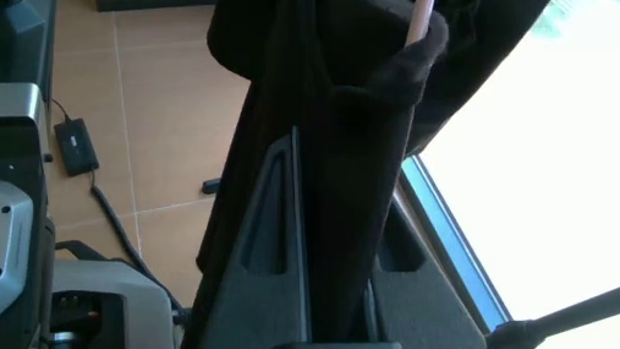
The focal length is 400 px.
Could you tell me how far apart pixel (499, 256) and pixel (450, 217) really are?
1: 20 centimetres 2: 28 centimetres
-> 1
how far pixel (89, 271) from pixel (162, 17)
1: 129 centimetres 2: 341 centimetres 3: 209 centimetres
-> 1
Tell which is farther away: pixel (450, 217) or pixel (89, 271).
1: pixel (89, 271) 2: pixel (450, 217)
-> 2
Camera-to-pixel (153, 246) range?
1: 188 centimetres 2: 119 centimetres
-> 2
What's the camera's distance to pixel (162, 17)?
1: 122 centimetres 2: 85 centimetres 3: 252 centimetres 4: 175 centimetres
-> 4
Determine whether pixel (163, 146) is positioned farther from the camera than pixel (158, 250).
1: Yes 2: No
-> 1
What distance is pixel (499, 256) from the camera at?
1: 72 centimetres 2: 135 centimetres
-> 2
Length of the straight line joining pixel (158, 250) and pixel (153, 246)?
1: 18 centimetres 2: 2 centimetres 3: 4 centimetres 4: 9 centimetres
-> 2
